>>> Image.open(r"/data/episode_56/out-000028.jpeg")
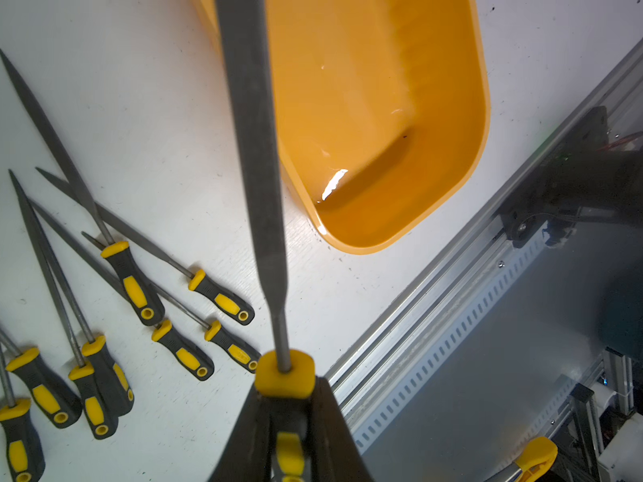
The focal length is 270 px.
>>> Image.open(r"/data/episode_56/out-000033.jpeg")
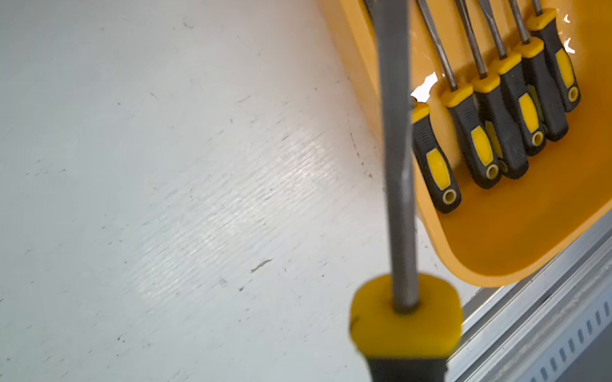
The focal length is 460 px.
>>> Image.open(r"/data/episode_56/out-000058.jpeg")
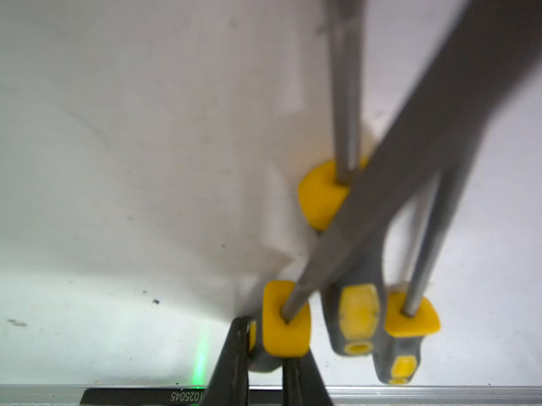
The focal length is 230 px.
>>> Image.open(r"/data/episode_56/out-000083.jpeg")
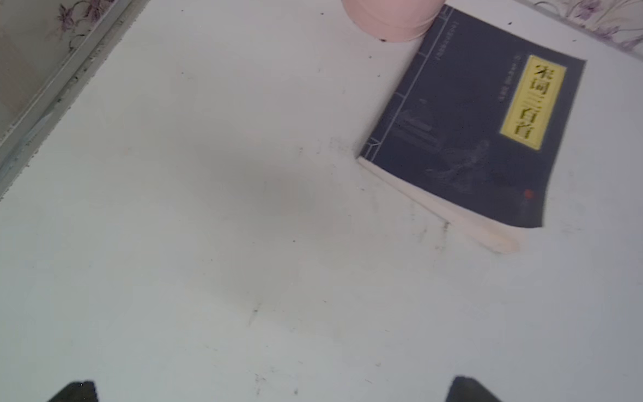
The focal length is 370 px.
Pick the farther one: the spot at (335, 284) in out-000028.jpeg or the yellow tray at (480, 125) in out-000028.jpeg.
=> The spot at (335, 284) in out-000028.jpeg
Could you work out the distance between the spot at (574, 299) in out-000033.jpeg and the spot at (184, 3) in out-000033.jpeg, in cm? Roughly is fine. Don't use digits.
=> Thirty-three centimetres
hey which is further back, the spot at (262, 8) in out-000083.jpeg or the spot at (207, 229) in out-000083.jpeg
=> The spot at (262, 8) in out-000083.jpeg
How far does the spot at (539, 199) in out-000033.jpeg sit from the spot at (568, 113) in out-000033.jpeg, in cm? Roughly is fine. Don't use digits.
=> Six centimetres
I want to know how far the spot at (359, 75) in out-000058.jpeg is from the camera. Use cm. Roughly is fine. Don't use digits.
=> Three centimetres
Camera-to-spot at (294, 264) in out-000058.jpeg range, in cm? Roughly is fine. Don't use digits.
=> Seven centimetres
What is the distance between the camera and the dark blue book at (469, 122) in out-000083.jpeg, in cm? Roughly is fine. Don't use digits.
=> Thirty-three centimetres
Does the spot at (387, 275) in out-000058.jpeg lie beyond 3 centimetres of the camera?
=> Yep
